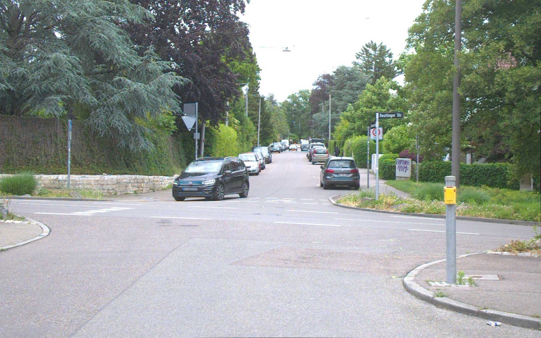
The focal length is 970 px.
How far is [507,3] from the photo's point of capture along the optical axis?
1577 inches

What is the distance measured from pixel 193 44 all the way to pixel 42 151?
1790 cm

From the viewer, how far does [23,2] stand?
3716 centimetres

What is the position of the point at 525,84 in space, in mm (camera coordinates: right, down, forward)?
(9944, -3118, 37319)

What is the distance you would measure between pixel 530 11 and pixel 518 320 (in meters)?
33.5

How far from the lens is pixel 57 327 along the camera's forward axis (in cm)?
831

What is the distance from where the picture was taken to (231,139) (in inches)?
2637

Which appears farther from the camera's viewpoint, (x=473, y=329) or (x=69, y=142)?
(x=69, y=142)

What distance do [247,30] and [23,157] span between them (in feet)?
71.7

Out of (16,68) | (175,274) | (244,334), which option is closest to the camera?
(244,334)

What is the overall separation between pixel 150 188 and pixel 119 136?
2764mm

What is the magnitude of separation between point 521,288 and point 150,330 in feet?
14.7

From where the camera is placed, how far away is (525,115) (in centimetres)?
3735

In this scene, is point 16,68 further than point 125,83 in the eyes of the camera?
No

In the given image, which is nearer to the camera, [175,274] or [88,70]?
[175,274]

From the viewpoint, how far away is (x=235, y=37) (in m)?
57.2

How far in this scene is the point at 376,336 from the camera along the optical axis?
7974mm

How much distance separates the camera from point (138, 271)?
1210 centimetres

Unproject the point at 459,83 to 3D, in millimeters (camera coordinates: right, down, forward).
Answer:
(8904, -3825, 45157)

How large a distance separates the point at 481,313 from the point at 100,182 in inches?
1266

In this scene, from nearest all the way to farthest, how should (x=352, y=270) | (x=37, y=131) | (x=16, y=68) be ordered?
(x=352, y=270) < (x=16, y=68) < (x=37, y=131)

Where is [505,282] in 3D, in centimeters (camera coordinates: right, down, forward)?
(279, 136, 1135)

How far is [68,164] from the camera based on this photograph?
131 ft
